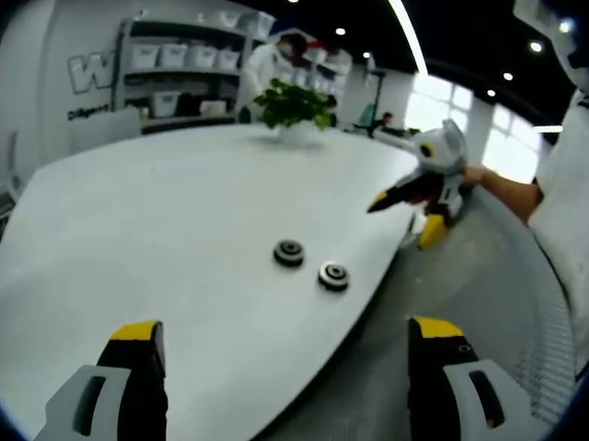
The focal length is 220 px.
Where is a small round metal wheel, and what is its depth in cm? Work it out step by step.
Location: (289, 251)
Opposite edges: (273, 253), (303, 253)
Apparent size = 303 − 273 = 30 px
Real size ≈ 4.1 cm
Distance = focal length × real size / apparent size = 220 × 4.1 / 30 = 30.1 cm
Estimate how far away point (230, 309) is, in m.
0.225
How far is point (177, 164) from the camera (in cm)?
58.6
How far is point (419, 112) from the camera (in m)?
3.534
